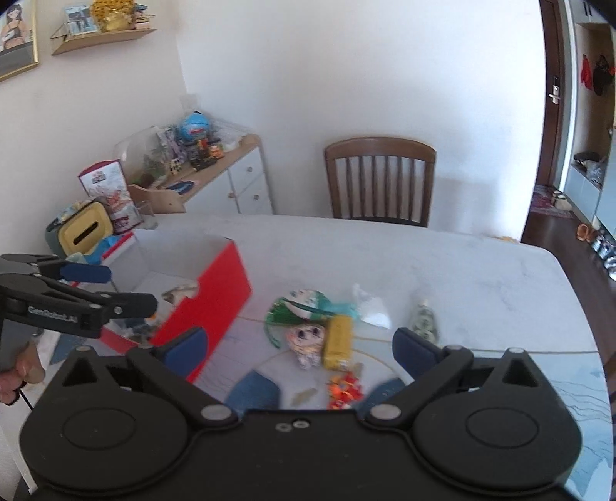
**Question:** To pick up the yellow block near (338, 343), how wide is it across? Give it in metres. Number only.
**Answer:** 0.033

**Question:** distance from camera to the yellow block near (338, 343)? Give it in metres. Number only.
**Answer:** 0.347

